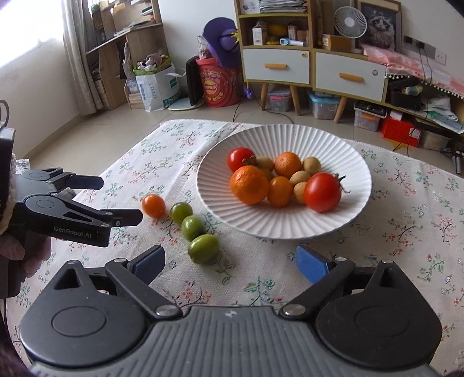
Operator: Would a 10 mm slot accommodate the orange tomato at [153, 206] widthwise?
A: Yes
B: No
Robot: B
Operator: Would a 80 mm slot accommodate the green fruit at [203, 248] widthwise?
A: Yes
B: No
Robot: A
Operator: What's the camera depth reading for the white ribbed plate?
A: 206 mm
B: 101 mm
C: 417 mm
Robot: A
